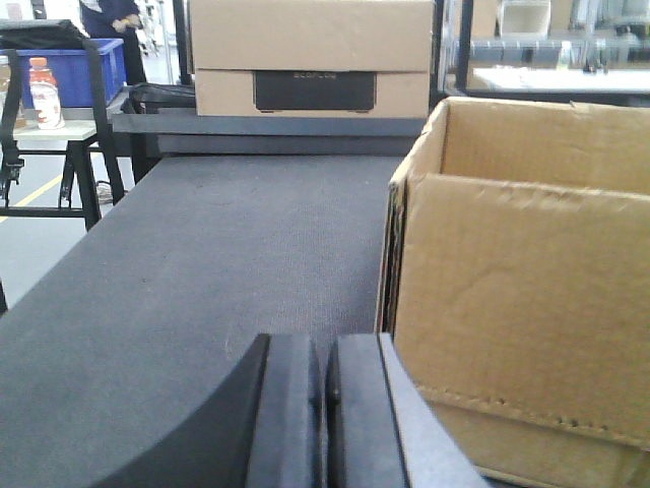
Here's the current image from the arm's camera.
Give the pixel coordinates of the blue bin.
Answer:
(70,62)
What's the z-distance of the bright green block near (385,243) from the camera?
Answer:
not in this picture
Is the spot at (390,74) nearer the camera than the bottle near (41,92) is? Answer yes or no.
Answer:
yes
